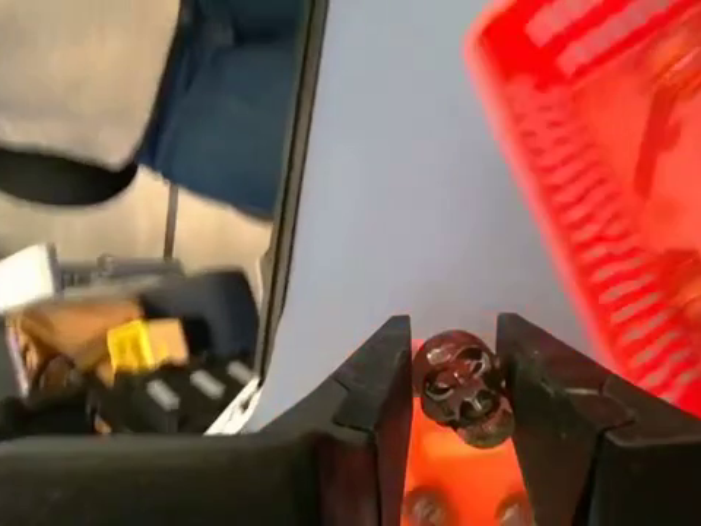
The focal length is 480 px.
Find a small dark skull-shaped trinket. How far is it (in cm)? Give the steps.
Pixel: (465, 387)
Edge pixels: (446, 332), (476, 447)
Apparent size = sqrt((476 - 446)^2 + (447 - 332)^2) = 119 px
True size ≈ 2.3 cm
Depth = focal length * true size / apparent size = 480 * 2.3 / 119 = 9.3 cm
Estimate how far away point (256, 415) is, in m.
0.320
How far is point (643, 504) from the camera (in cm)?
5.1
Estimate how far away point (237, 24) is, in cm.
57.6
